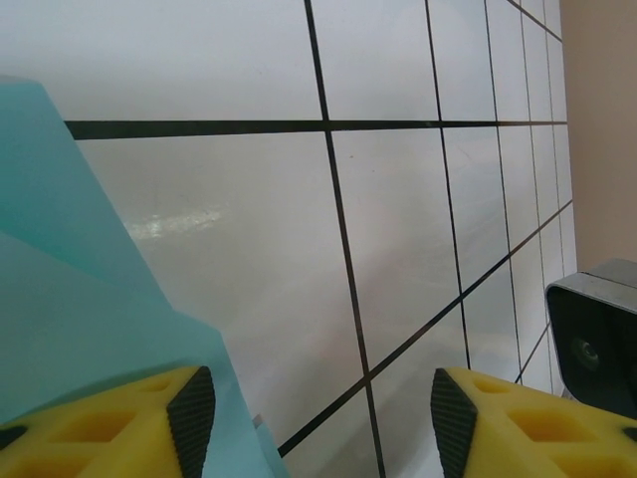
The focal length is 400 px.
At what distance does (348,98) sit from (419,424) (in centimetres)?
15.4

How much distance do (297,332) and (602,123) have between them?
1.920 ft

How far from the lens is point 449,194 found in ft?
0.73

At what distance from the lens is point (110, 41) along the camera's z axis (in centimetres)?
8.8

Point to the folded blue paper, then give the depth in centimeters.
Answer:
[70, 300], 8.0 centimeters

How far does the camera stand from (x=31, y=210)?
7.6cm

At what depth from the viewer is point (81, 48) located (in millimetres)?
83

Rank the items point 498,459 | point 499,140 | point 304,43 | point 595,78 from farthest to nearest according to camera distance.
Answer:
point 595,78 → point 499,140 → point 304,43 → point 498,459

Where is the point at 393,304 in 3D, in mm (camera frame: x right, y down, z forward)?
(34, 28, 175)

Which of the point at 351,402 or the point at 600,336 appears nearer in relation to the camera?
the point at 600,336

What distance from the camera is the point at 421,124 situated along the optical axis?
199mm

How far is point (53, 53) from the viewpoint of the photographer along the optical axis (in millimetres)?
79

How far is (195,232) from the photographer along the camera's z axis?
10.3 centimetres

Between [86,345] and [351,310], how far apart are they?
0.09 m

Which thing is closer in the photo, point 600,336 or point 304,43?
point 600,336

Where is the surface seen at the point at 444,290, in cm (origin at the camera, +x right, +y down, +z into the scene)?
(6.9, 2.7, 21.4)

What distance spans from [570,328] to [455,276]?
0.11 m

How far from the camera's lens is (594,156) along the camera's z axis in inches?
21.09
